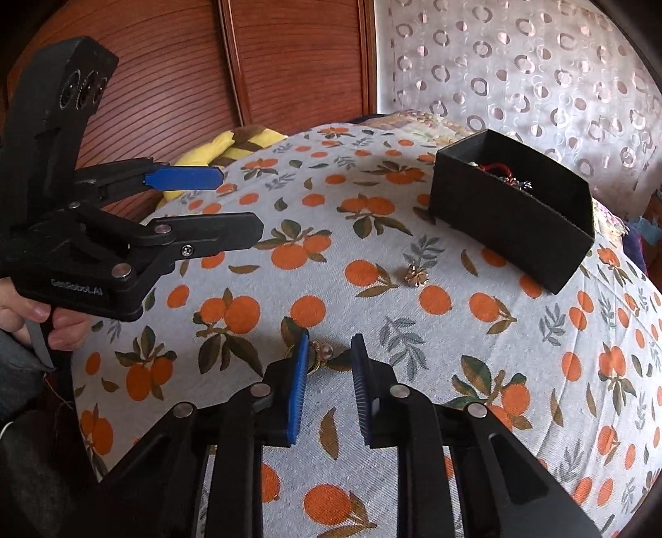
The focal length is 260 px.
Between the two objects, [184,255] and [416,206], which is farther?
[416,206]

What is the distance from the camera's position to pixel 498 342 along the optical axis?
12.0 centimetres

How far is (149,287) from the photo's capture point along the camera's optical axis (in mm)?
71

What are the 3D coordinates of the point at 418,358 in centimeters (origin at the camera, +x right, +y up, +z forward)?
(4.6, -4.1, 12.3)

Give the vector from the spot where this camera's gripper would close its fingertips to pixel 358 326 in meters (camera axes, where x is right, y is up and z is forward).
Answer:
(0.015, 0.011, 0.009)

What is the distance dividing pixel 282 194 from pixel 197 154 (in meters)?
0.343

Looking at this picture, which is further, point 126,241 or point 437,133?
point 437,133

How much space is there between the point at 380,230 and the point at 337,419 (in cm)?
13.4

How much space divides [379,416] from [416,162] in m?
0.268

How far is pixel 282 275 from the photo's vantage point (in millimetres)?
167

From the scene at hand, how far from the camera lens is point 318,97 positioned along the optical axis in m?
0.869

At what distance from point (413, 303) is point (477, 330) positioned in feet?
0.138

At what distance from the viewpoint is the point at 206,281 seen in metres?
0.170

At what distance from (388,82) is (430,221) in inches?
88.61

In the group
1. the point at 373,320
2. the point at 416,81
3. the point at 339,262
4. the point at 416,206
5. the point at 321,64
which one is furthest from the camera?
the point at 416,81

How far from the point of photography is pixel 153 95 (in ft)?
1.471

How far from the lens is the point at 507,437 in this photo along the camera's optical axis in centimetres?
5.1

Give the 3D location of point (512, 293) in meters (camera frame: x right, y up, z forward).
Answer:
(0.123, -0.009, 0.139)

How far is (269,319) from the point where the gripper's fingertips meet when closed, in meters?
0.042

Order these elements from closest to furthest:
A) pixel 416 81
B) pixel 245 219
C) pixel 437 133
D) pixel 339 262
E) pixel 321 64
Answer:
pixel 245 219 → pixel 339 262 → pixel 321 64 → pixel 437 133 → pixel 416 81

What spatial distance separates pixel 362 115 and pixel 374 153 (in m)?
1.100

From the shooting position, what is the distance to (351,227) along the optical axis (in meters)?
0.191

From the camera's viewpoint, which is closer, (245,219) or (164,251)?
(164,251)

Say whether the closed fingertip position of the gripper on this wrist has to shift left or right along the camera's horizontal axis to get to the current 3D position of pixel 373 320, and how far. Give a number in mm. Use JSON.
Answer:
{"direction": "right", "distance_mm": 24}

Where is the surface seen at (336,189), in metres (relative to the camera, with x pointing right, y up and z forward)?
(0.006, 0.084, 0.228)

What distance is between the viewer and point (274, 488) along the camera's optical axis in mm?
86

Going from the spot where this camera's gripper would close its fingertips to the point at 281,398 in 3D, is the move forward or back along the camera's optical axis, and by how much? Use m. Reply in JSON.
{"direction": "back", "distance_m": 0.055}
